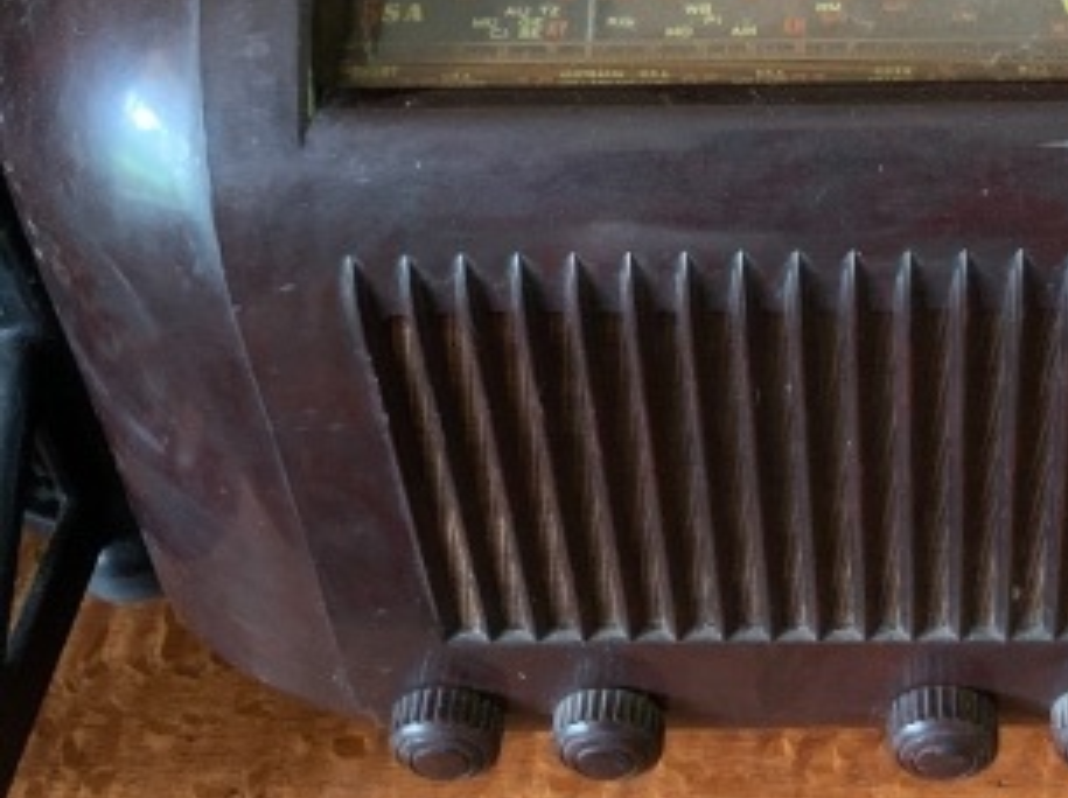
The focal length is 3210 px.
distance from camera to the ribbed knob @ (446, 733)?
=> ~0.756 metres
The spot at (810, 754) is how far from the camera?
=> ~0.804 metres
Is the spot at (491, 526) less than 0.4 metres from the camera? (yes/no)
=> no
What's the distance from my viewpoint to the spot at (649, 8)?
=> ~0.683 metres
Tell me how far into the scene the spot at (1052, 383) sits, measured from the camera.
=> ~0.695 metres
